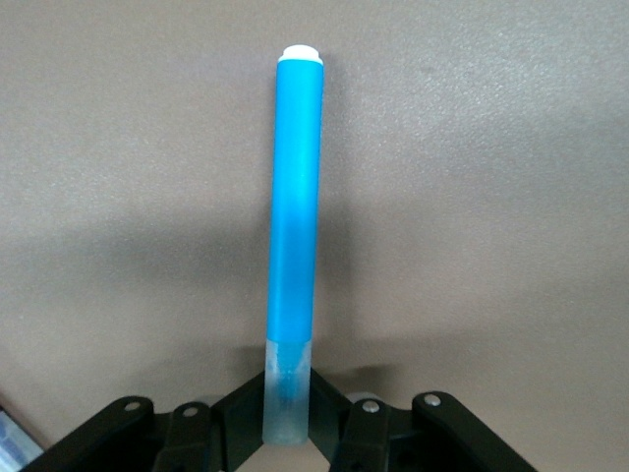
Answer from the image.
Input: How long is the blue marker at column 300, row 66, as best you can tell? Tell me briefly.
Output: Somewhere around 129 mm.
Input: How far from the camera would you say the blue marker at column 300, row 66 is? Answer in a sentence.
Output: It's 113 mm away.
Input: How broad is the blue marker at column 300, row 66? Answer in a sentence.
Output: I'd estimate 14 mm.
